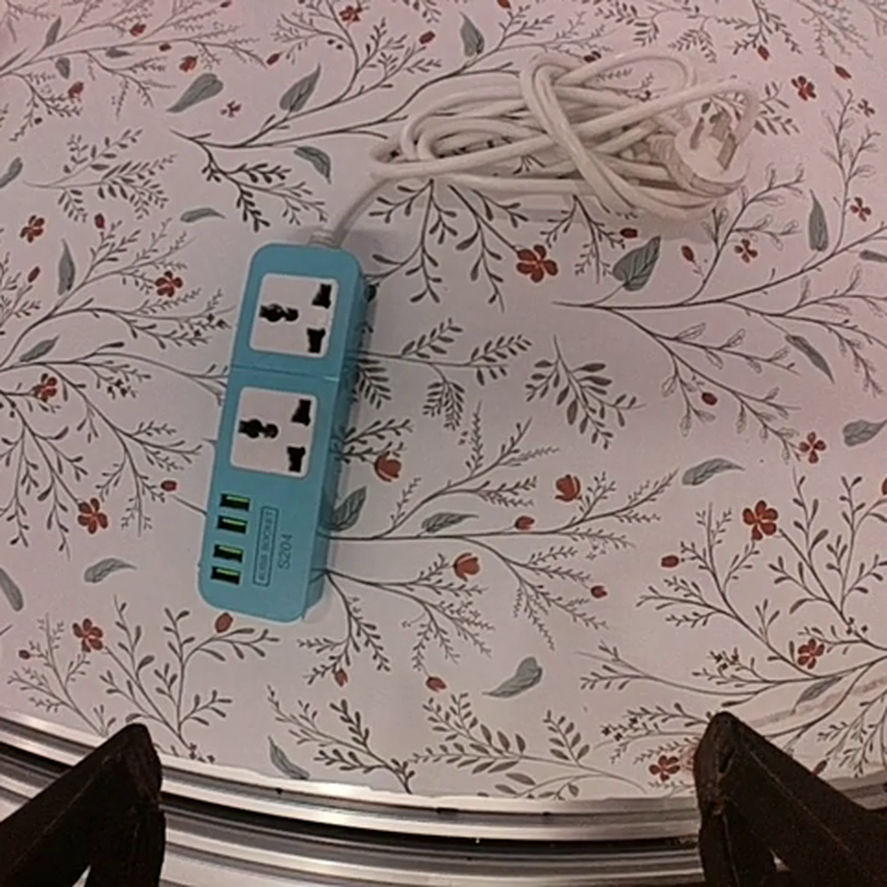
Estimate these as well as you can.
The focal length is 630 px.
**Say whether the blue power strip is left of the gripper. Reply YES or NO.**
YES

**if the hand moves 10 cm straight ahead, does it still fall short of the blue power strip
Reply YES or NO.**
YES

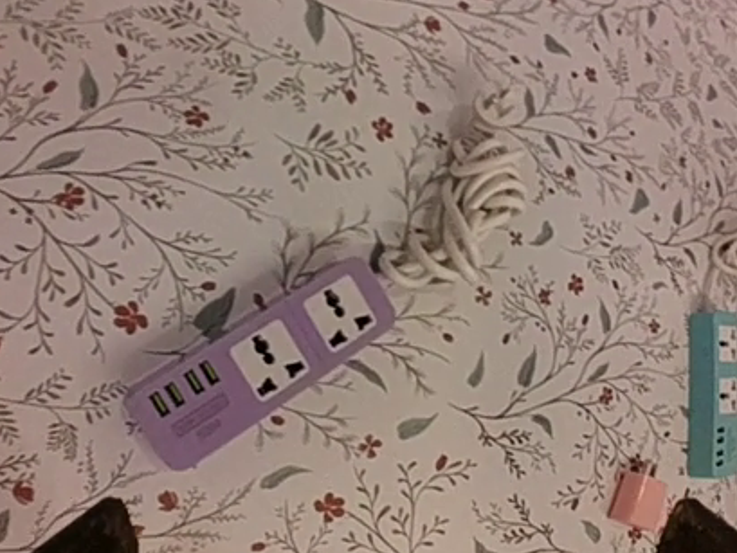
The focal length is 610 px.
**Say whether the pink plug is left of the gripper. Reply YES or NO.**
NO

**if the hand moves 13 cm straight ahead, does it still fall short of the pink plug
Reply YES or NO.**
YES

